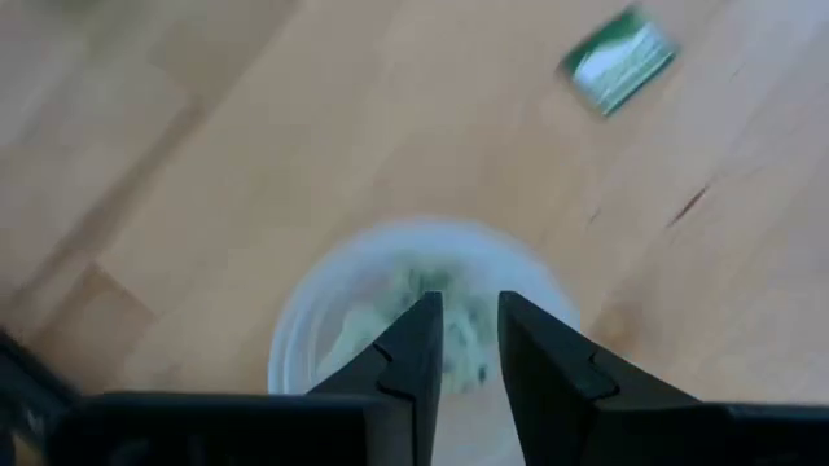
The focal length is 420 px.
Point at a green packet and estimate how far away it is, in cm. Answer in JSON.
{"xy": [623, 56], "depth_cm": 23.0}
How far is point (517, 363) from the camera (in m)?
0.084
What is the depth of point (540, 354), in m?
0.071
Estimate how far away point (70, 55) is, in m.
0.218
